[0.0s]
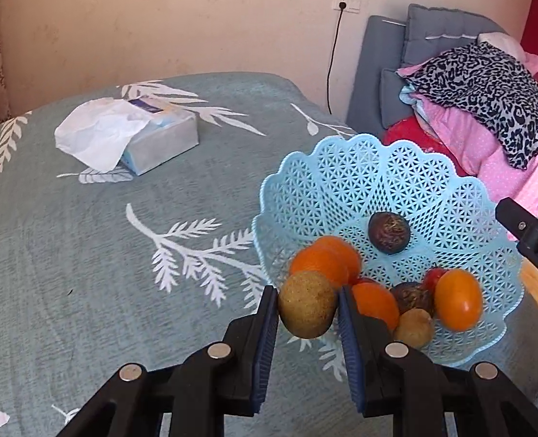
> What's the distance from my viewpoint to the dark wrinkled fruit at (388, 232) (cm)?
23.4
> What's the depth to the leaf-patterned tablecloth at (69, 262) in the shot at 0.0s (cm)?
22.1
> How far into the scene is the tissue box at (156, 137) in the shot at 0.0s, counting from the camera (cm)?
30.1
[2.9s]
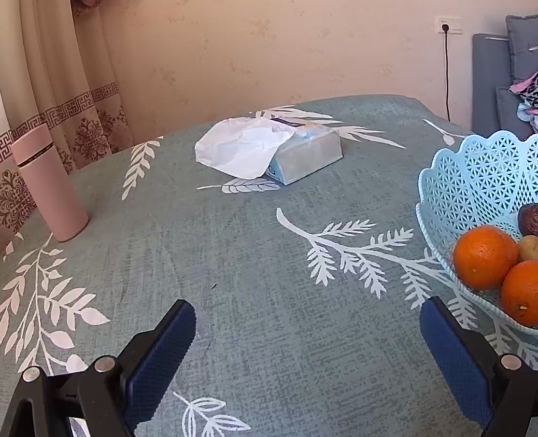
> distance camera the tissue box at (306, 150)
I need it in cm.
33.4
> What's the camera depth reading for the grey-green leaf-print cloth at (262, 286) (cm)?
22.7
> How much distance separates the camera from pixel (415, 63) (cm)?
114.9
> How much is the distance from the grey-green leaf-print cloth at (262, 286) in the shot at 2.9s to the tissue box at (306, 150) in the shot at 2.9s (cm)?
17.5
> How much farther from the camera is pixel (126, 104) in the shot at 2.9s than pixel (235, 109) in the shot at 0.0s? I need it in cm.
64.3
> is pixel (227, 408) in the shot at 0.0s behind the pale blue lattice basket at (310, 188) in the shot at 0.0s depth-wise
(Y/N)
N
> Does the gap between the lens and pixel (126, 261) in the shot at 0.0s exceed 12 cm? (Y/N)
Y
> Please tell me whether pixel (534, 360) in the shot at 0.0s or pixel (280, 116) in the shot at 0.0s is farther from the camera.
pixel (280, 116) in the shot at 0.0s
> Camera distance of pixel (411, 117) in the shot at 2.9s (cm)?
43.5
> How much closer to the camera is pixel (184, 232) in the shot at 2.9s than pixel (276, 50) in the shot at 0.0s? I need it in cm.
91.7
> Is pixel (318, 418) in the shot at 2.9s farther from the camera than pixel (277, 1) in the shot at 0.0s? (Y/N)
N
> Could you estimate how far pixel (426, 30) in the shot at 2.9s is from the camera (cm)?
106.0
